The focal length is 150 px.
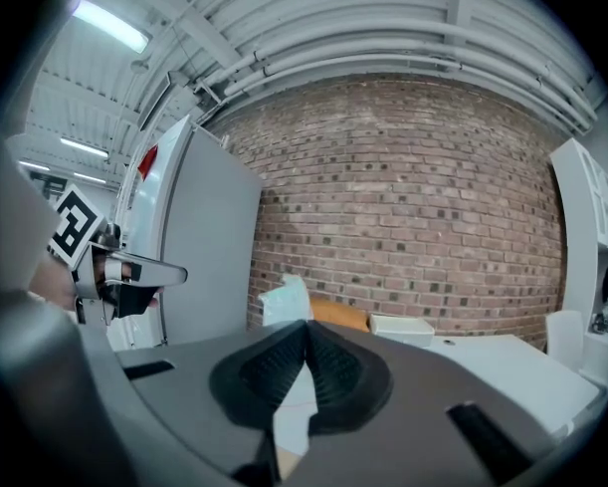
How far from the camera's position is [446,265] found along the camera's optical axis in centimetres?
55.3

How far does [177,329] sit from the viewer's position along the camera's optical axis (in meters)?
0.442

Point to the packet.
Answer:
(285, 300)

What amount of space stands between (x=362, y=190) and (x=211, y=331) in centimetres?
104.1

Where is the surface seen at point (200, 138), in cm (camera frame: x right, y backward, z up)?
(-41.6, -46.8, 42.0)

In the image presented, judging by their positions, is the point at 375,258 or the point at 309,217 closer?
the point at 375,258

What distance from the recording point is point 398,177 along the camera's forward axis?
673mm

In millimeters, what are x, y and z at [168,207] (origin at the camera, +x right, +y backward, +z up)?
(-466, -414, 125)

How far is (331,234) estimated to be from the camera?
0.775 metres

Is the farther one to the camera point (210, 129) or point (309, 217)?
point (210, 129)

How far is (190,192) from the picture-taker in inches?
19.06

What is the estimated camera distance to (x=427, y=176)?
2.022 ft

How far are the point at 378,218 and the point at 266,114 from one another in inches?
52.17

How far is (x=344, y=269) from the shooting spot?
2.407 ft

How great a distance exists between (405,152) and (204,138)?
0.986m

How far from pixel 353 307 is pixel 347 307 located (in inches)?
1.98

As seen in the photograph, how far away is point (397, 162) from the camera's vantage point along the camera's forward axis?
679 millimetres
